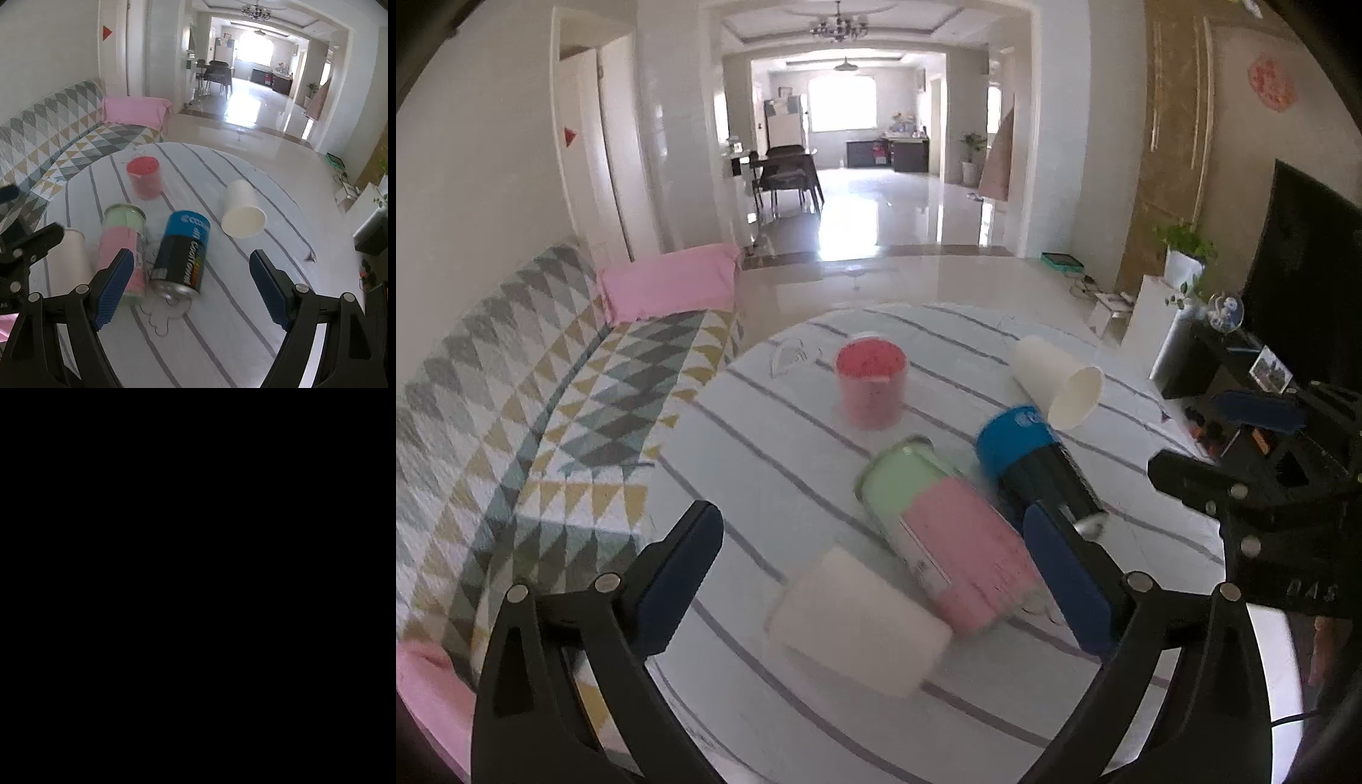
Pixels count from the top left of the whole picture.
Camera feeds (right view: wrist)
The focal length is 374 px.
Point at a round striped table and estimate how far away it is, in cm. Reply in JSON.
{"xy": [769, 470], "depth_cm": 29.8}
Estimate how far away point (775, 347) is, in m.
0.433
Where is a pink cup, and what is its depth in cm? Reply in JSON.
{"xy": [871, 383], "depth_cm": 28.6}
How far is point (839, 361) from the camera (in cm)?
30.7
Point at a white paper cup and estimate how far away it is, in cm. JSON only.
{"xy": [1056, 381], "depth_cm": 29.6}
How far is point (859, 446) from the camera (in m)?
0.317
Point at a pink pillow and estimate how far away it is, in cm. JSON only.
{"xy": [667, 289], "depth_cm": 118.8}
